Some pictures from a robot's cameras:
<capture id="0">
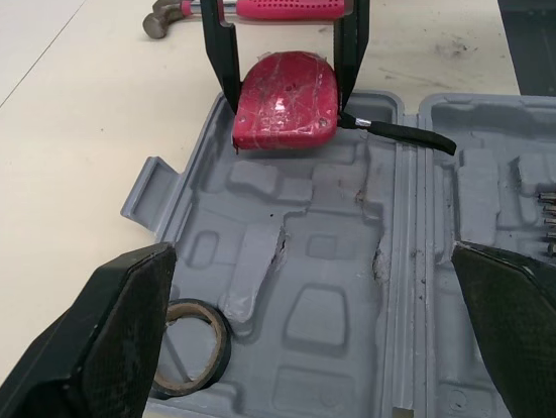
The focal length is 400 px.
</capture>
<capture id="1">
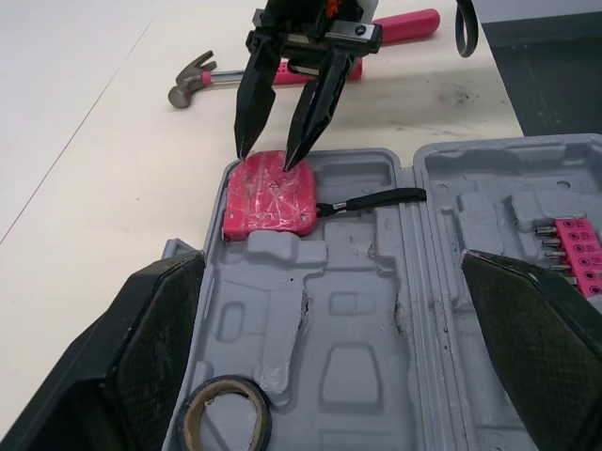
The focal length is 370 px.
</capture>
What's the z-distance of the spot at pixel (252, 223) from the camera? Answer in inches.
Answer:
9.0
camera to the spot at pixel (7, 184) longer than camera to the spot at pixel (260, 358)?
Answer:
yes
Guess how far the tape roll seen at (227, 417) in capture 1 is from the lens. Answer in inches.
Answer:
6.9
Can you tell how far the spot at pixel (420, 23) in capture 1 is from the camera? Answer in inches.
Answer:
13.8
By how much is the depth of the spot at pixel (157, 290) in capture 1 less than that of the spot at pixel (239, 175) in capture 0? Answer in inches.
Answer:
6.2
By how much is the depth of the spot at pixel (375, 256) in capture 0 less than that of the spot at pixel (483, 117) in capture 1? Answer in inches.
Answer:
3.4
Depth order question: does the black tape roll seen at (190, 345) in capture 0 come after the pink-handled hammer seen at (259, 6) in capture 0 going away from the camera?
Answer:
no
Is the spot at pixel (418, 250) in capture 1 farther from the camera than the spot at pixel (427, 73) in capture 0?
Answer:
no
